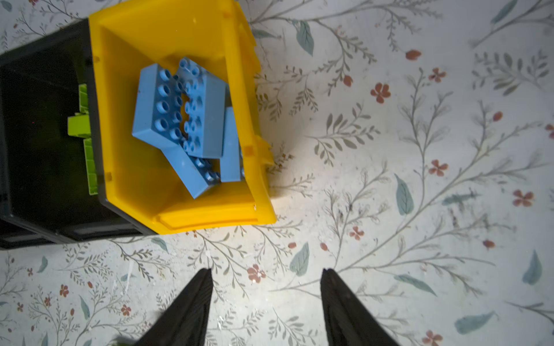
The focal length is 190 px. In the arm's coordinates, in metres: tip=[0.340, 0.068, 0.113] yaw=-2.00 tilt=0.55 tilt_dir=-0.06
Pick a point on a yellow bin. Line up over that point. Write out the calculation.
Yellow bin: pixel (143, 33)
Spot straight below the gripper: (292, 228)
Error right in the picture ~ -0.121 m
Error up in the picture ~ 0.163 m
Picture right, in the arm's axes = (cos(yaw), sin(yaw)) = (cos(-2.00), sin(-2.00)) = (-0.416, -0.909)
Picture up, in the arm's axes = (-sin(yaw), cos(yaw)) = (0.909, -0.416)
Move = error right * picture right + error up * picture up = -0.121 * (-0.416, -0.909) + 0.163 * (0.909, -0.416) = (0.199, 0.042) m
Target = tip + move = (0.340, 0.068) + (0.199, 0.042) = (0.539, 0.110) m
Distance to move = sqrt(0.199**2 + 0.042**2) = 0.203 m
Lined up before the move (within 0.02 m)? 0.203 >= 0.02, so no
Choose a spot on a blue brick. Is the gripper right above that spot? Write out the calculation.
Blue brick: pixel (205, 87)
Spot straight below the gripper: (292, 228)
Error right in the picture ~ -0.066 m
Error up in the picture ~ 0.117 m
Picture right, in the arm's axes = (cos(yaw), sin(yaw)) = (cos(-2.00), sin(-2.00)) = (-0.416, -0.909)
Picture up, in the arm's axes = (-sin(yaw), cos(yaw)) = (0.909, -0.416)
Move = error right * picture right + error up * picture up = -0.066 * (-0.416, -0.909) + 0.117 * (0.909, -0.416) = (0.134, 0.011) m
Target = tip + move = (0.340, 0.068) + (0.134, 0.011) = (0.474, 0.079) m
Distance to move = sqrt(0.134**2 + 0.011**2) = 0.134 m
Lined up (within 0.02 m)? 0.134 >= 0.02, so no
